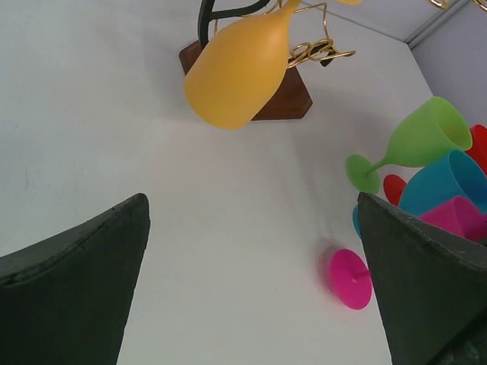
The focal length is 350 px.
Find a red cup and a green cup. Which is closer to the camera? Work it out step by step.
Red cup: pixel (486, 150), depth: about 51.8 cm
Green cup: pixel (436, 130), depth: about 44.2 cm
Comparison: 44.2 < 51.8
Answer: green cup
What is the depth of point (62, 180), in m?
0.34
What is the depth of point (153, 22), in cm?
50.5
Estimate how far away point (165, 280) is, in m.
0.34
